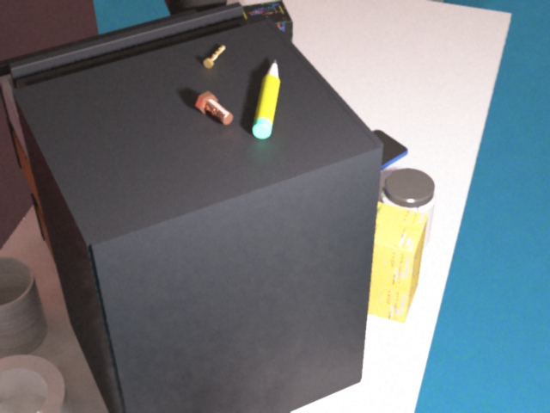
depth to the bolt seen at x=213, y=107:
894 millimeters
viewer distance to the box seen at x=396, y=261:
1115 millimeters
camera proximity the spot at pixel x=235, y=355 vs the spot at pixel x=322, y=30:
the spot at pixel x=235, y=355
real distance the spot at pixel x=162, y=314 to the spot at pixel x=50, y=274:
422 millimeters
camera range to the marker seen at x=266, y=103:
892 millimeters
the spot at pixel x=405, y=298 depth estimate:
1152 millimeters
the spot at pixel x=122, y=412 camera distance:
952 millimeters
